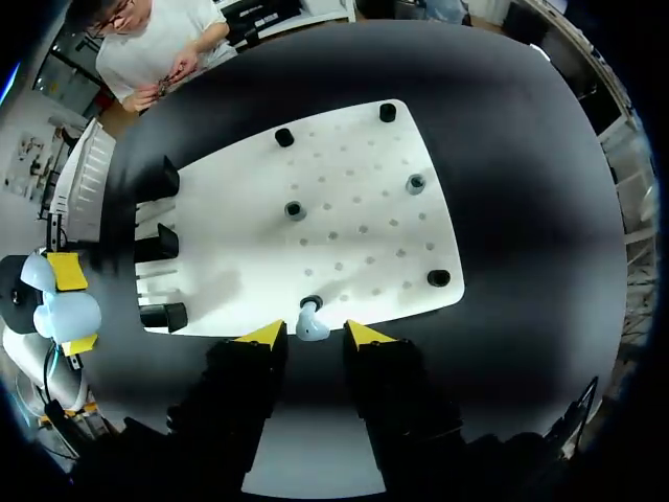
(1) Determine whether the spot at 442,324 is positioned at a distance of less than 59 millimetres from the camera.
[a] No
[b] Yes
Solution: a
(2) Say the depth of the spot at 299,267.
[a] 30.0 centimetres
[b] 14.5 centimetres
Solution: b
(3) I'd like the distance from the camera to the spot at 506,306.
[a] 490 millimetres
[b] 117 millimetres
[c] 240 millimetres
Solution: b
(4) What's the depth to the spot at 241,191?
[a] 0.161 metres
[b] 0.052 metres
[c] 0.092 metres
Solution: a
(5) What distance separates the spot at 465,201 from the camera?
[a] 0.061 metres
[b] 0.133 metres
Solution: b
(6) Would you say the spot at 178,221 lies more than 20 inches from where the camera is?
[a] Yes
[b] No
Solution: b
